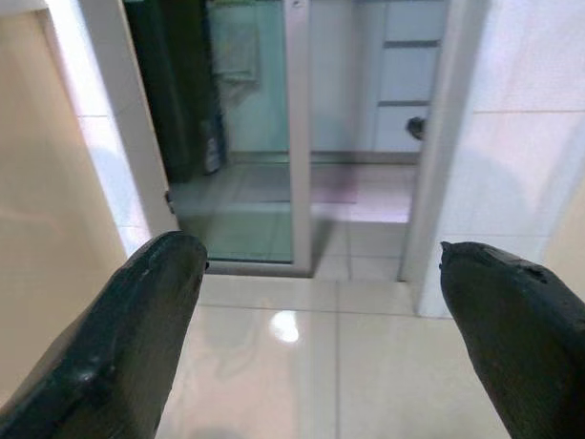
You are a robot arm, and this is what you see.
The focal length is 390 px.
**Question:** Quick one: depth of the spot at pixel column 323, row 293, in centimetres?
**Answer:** Roughly 109.6 centimetres from the viewpoint.

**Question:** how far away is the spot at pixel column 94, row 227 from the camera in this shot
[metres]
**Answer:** Depth: 0.864 metres.

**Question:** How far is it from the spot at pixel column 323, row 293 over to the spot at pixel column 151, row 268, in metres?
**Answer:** roughly 1.046 metres

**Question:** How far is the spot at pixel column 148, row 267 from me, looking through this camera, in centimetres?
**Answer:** It's 7.5 centimetres away.

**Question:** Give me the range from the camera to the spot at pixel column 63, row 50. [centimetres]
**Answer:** I'd say 70.9 centimetres.

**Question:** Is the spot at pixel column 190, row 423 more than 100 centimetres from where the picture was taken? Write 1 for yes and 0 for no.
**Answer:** 0

